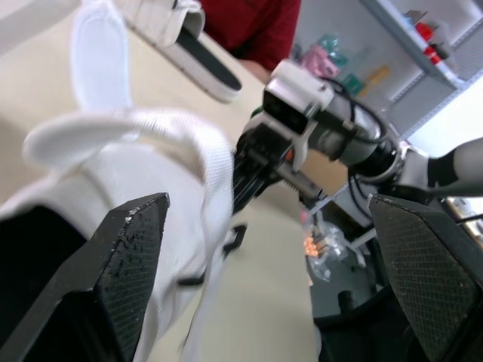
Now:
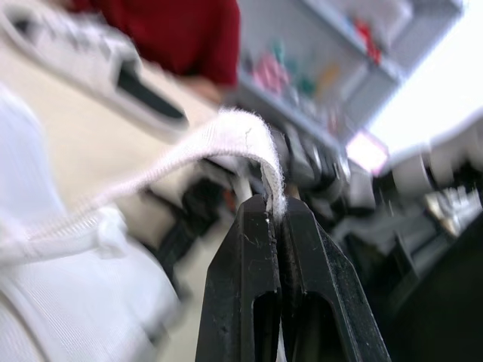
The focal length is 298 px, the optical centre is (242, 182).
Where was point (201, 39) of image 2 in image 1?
[257, 17]
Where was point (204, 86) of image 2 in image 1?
[255, 67]
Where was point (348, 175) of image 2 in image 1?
[403, 152]
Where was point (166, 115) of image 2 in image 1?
[221, 74]
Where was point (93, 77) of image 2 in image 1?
[158, 26]
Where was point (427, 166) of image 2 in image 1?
out of view
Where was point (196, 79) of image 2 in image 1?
[247, 61]
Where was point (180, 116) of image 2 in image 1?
[234, 79]
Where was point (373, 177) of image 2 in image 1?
[429, 158]
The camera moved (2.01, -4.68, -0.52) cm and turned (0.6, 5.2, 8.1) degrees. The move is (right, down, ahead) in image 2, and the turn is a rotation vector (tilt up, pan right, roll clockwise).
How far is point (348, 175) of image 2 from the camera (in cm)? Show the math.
In image 1: (403, 152)
Lens distortion: small
With the camera's turn undone = (403, 152) rotated by (-0.6, -5.2, -8.1) degrees = (364, 137)
Parallax in y = 137 − 175 = -38 px
Pixels from centre = 137 − 182 = -45 px
Depth = (focal length × move down − pixels from centre × move ahead) / parallax = (298 × (-4.68) − (-45) × (-0.52)) / (-38) = (-1394.64 − 23.4) / (-38) = -1418.04 / (-38) = 37.3 cm
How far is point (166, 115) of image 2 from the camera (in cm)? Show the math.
In image 1: (221, 74)
Lens distortion: small
With the camera's turn undone = (221, 74) rotated by (-0.6, -5.2, -8.1) degrees = (179, 82)
Parallax in y = 82 − 115 = -33 px
Pixels from centre = 82 − 182 = -100 px
Depth = (focal length × move down − pixels from centre × move ahead) / parallax = (298 × (-4.68) − (-100) × (-0.52)) / (-33) = (-1394.64 − 52) / (-33) = -1446.64 / (-33) = 43.8 cm
